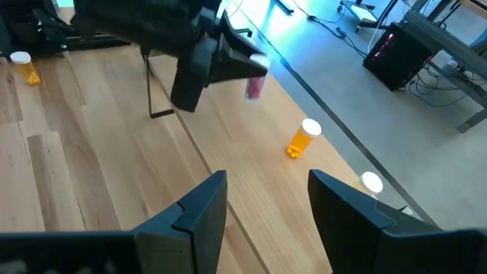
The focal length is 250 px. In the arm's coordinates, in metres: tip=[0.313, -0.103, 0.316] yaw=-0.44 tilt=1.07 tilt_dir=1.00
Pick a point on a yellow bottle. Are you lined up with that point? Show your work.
Yellow bottle: at (308, 132)
Spot straight below the gripper: below the picture
Error right in the picture ≈ 0.099 m
Error up in the picture ≈ 0.152 m
Picture right, in the arm's axes = (cos(yaw), sin(yaw)) = (cos(-0.44), sin(-0.44)) = (0.905, -0.426)
Picture up, in the arm's axes = (-sin(yaw), cos(yaw)) = (0.426, 0.905)
Move = error right × picture right + error up × picture up = 0.099 × (0.905, -0.426) + 0.152 × (0.426, 0.905) = (0.154, 0.095) m
Goal = tip + move = (0.313, -0.103) + (0.154, 0.095) = (0.467, -0.008) m
Length of the move = √(0.154² + 0.095²) = 0.181 m
Lined up (within 0.02 m)? 0.181 ≥ 0.02, so no
